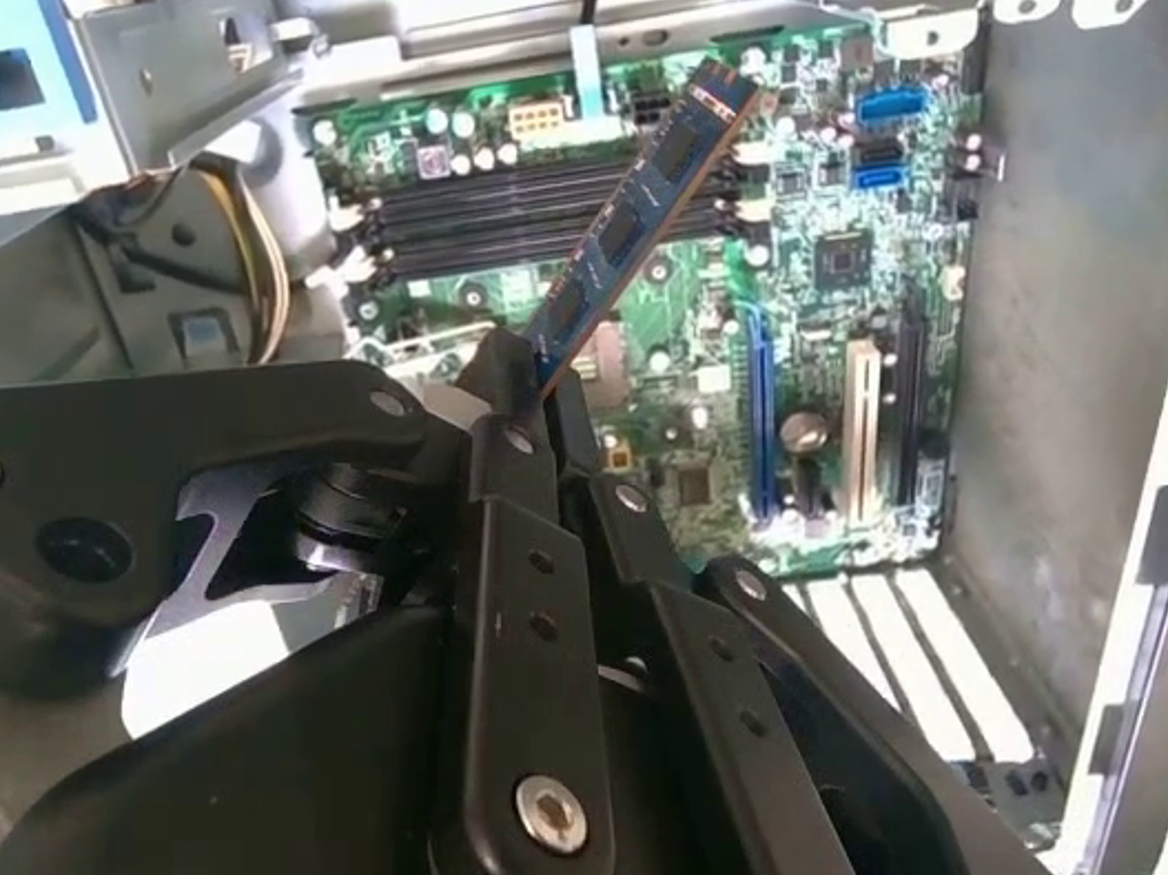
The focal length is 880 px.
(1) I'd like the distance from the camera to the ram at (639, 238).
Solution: ~135 mm
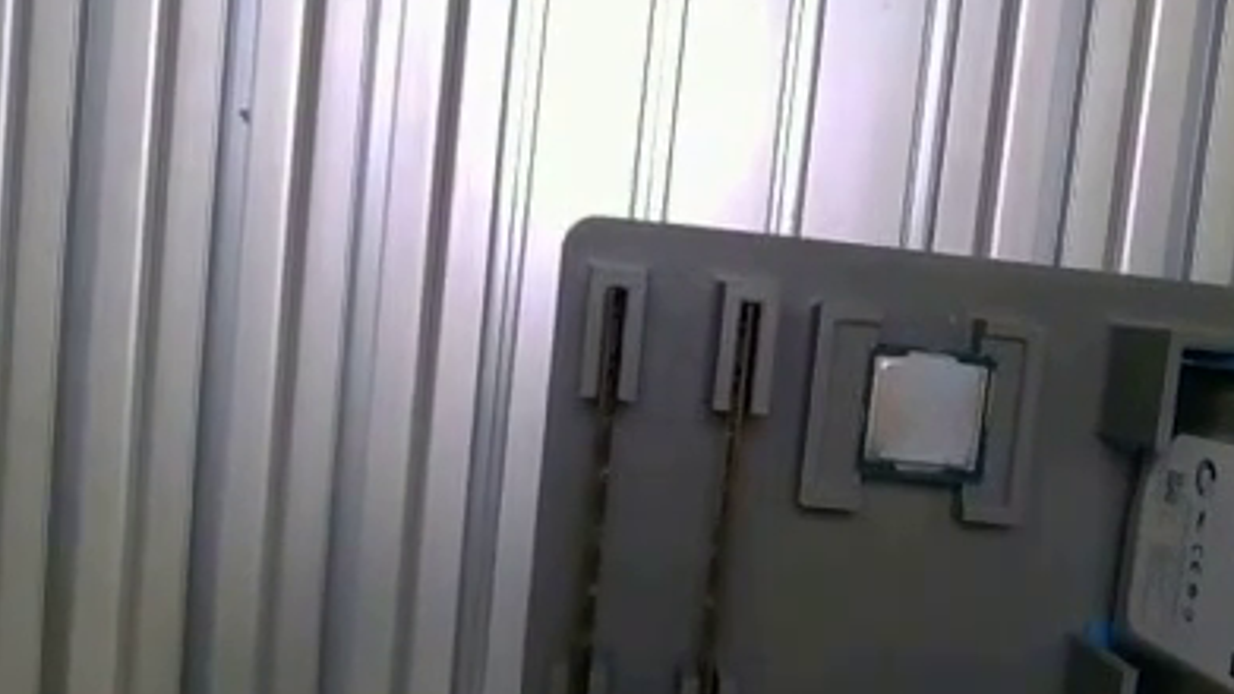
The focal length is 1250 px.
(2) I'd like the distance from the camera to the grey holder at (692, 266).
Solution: ~350 mm
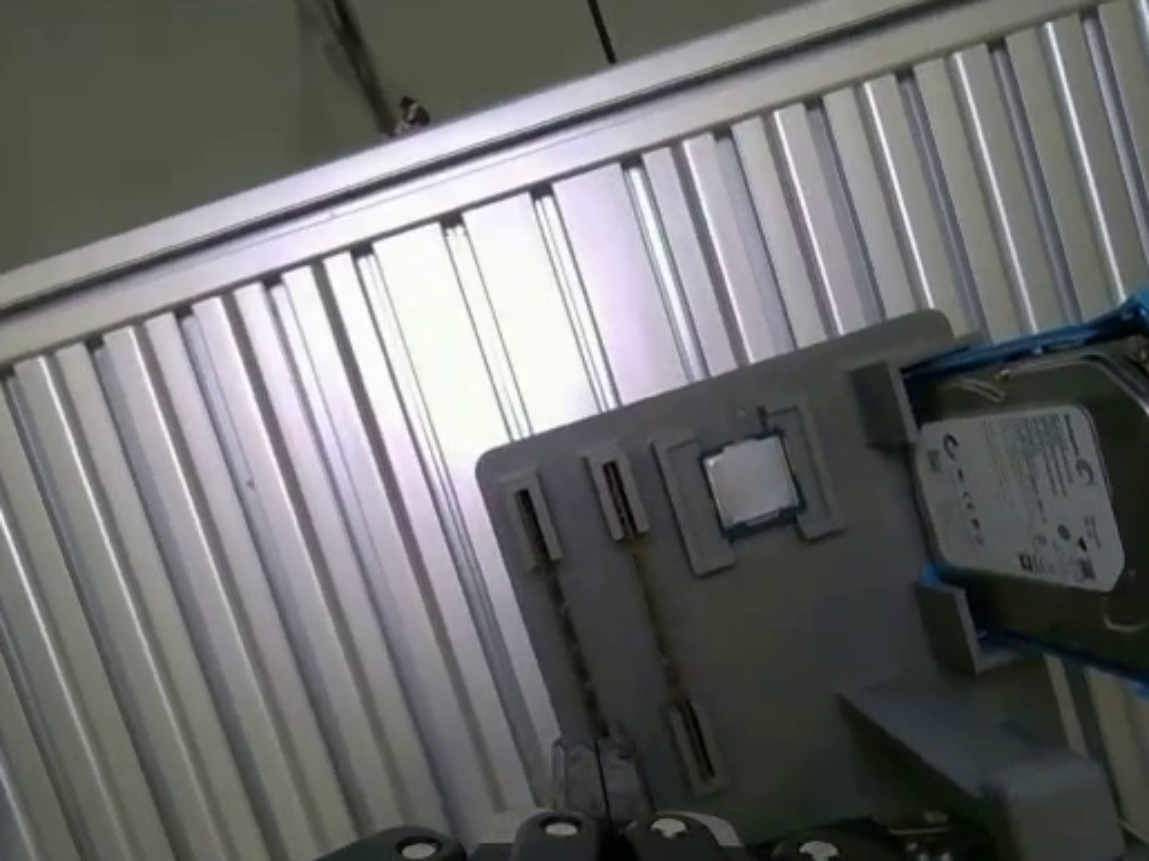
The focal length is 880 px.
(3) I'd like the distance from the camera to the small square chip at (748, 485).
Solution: ~354 mm
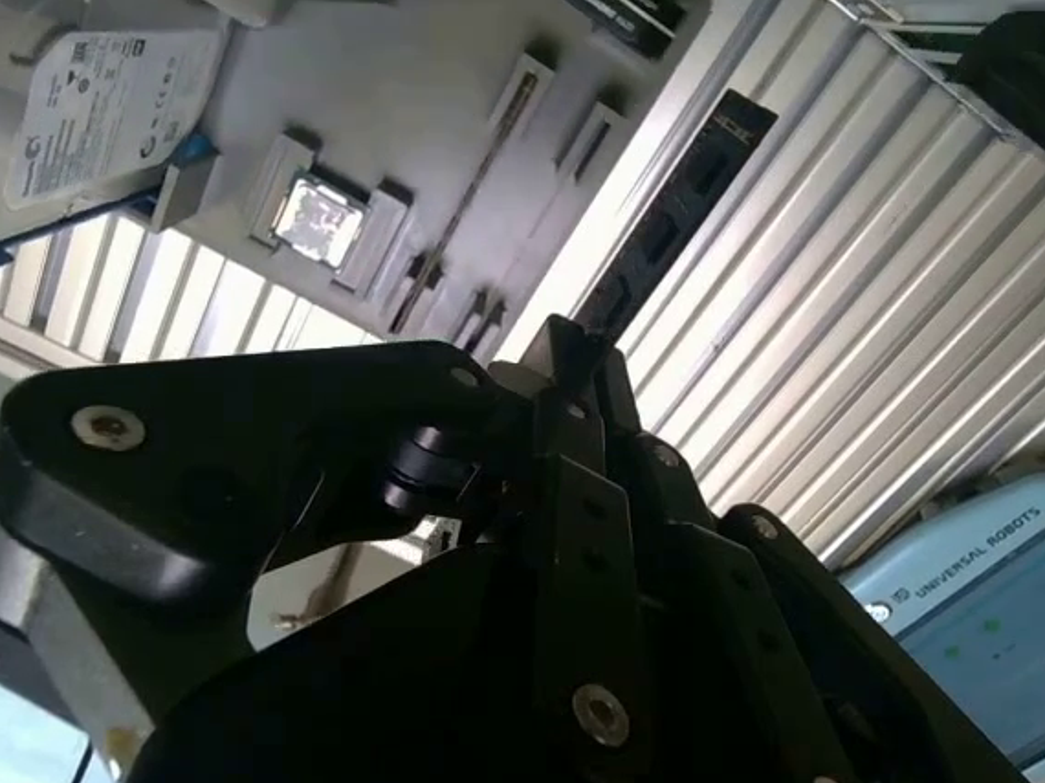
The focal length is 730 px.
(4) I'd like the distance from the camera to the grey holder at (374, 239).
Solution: ~339 mm
